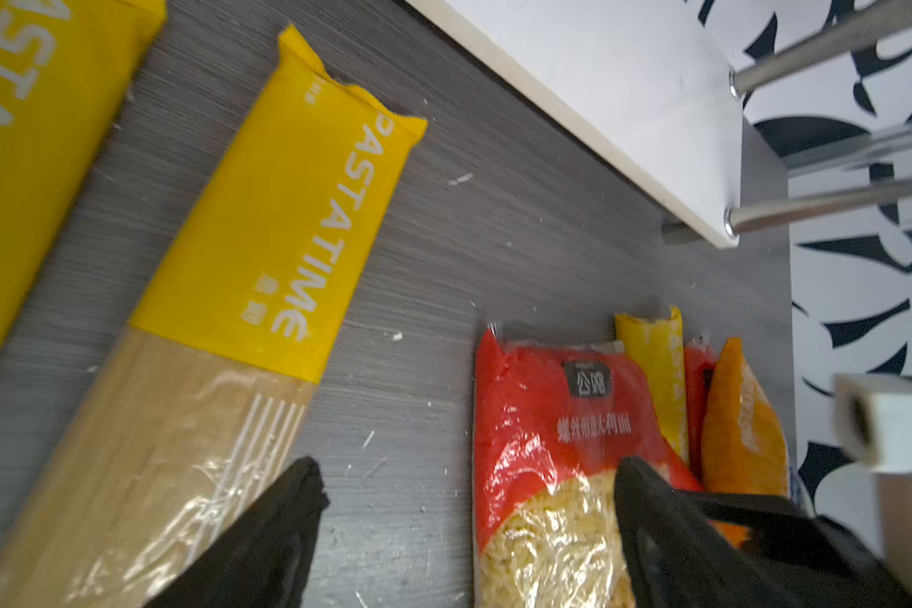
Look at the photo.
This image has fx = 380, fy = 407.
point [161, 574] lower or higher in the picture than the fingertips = lower
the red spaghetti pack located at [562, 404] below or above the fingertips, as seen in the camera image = above
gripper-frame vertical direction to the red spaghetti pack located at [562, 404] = down
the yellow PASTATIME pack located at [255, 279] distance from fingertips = 130 millimetres
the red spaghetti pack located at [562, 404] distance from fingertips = 177 millimetres
